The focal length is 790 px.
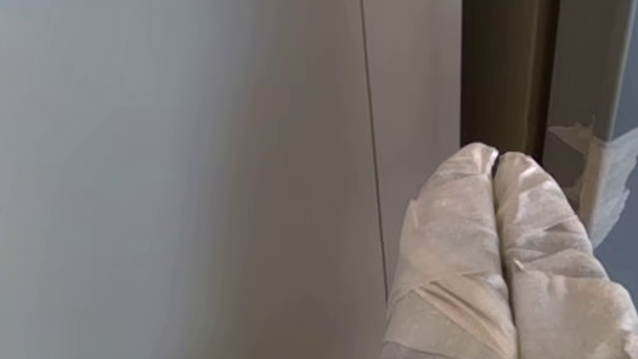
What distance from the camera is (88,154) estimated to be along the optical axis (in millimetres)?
355

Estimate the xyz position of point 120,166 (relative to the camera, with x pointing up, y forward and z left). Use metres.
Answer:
(0.005, 0.368, 0.088)

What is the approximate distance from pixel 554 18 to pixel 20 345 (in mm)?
332

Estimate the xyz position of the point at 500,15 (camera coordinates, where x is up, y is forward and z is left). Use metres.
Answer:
(0.097, 0.469, -0.106)

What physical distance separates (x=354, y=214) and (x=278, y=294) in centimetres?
6.6

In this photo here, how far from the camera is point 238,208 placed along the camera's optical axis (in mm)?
422

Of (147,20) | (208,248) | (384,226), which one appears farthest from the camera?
(384,226)

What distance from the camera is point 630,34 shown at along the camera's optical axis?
397 mm

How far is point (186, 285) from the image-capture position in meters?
0.432

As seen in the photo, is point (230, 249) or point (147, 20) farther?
point (230, 249)

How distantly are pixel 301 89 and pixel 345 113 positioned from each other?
0.036 meters

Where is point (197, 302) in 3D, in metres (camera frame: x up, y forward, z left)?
(-0.069, 0.445, 0.067)

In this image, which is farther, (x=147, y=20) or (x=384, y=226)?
(x=384, y=226)

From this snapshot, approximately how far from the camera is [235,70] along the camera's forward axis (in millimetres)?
375

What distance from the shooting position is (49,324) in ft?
1.288

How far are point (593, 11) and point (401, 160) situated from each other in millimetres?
141

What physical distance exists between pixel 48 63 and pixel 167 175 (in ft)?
0.269

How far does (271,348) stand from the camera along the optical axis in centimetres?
50.6

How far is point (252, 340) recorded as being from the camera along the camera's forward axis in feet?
1.607

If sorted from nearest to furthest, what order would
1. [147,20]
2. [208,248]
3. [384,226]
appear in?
1. [147,20]
2. [208,248]
3. [384,226]

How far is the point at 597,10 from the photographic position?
0.408m

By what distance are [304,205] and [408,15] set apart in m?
0.119
